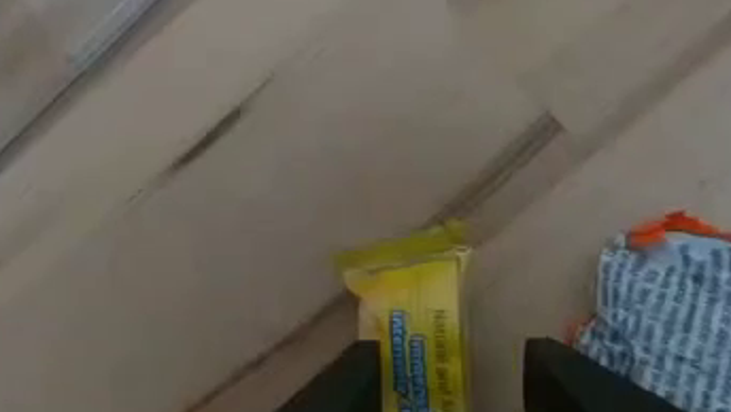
1. What's the depth to the point at (666,234) (mm)?
113 mm
2. Estimate the distance from the camera to the point at (30,92). Measure in mm.
134 mm
3. What depth would a depth sensor at the camera report for the point at (266,115) (mm)?
129 mm
4. Estimate how far from the lens the point at (249,370) is. Measure in mm.
124 mm
5. What is the depth value of the point at (156,215) (mm)?
129 mm
6. Checking: how far is the point at (451,15) from my camera right now (mm)?
127 mm
